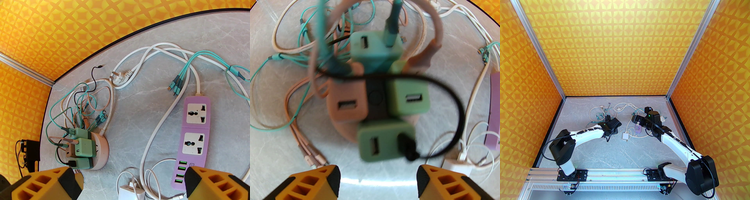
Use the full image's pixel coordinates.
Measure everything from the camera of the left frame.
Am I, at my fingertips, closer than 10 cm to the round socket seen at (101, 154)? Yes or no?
No

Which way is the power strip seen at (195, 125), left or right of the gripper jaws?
Right

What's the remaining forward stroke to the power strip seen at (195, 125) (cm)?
Approximately 9.2 cm

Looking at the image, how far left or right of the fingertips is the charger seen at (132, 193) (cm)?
Right: 1.0 cm

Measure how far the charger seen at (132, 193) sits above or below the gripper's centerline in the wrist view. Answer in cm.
Down: 15.3 cm

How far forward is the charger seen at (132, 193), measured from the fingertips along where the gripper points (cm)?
Approximately 5.0 cm

